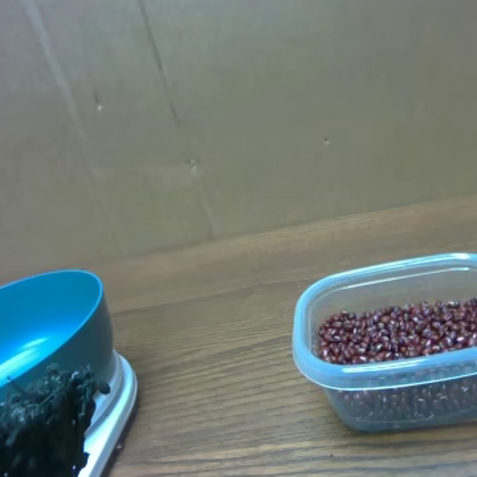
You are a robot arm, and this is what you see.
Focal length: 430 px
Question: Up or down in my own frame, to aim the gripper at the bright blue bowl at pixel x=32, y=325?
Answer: Go down.

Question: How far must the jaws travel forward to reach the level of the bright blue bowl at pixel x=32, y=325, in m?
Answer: About 0.250 metres.

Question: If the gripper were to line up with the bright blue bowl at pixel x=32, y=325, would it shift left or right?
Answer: Confirmed: left.

